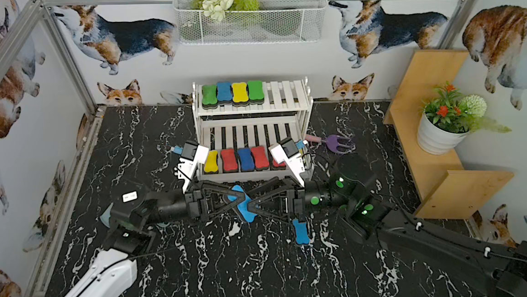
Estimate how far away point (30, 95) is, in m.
0.91
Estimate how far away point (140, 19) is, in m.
1.02
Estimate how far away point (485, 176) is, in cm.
79.6
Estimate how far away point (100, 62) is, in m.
1.13
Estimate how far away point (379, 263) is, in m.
0.88
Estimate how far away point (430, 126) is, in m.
0.93
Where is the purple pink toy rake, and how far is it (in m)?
(335, 142), 1.131 m
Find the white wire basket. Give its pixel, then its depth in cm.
(282, 7), 95.5 cm
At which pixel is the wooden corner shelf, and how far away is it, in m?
(445, 190), 0.831 m
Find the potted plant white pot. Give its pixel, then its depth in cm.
(448, 116), 90.2 cm
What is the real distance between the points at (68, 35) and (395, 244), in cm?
103.6
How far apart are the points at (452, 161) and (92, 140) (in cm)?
113.5
